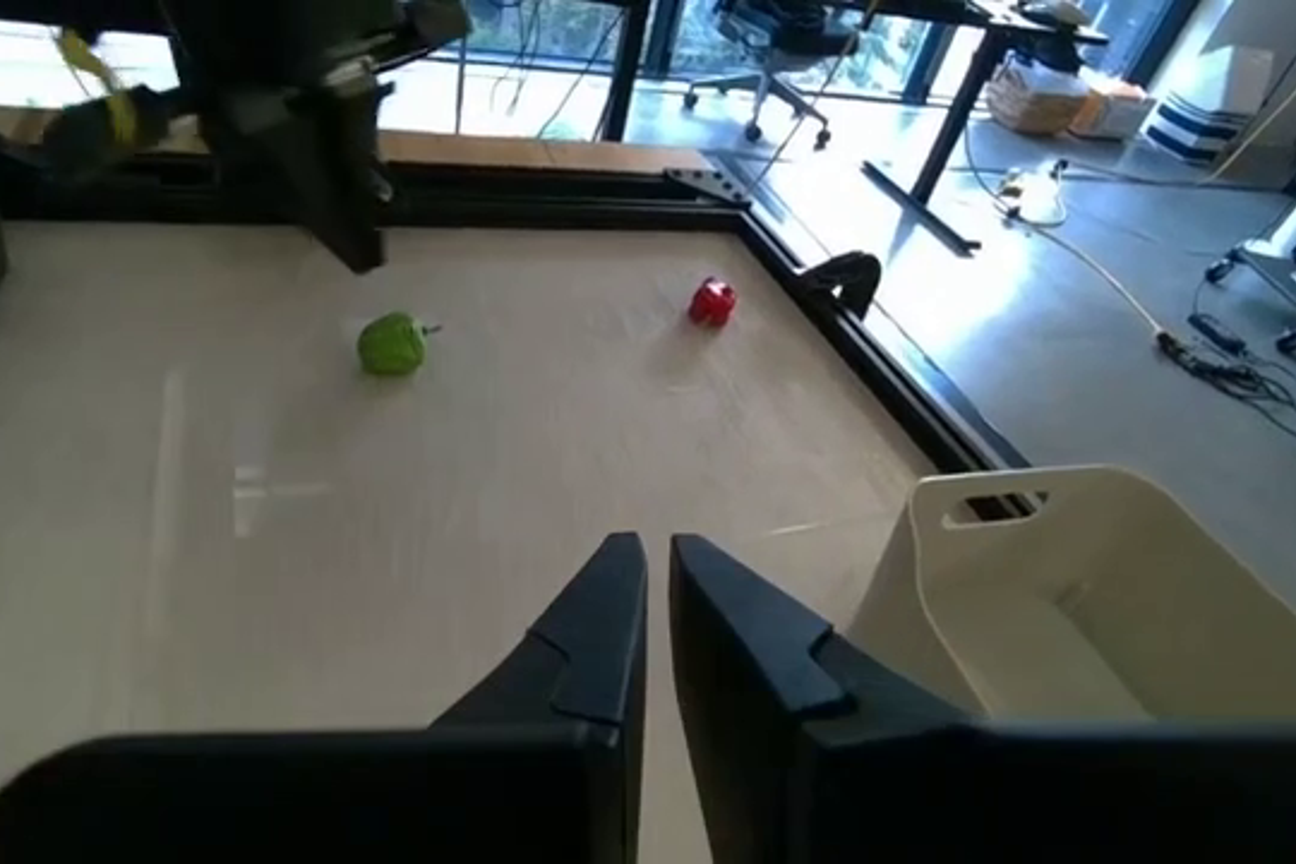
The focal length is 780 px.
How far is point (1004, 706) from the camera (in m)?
0.331
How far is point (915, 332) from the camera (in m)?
2.336
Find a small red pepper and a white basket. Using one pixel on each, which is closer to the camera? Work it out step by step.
Small red pepper: pixel (711, 308), depth ≈ 52.4 cm
White basket: pixel (1074, 613), depth ≈ 37.4 cm
Comparison: 37.4 < 52.4
Closer: white basket
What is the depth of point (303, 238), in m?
0.525
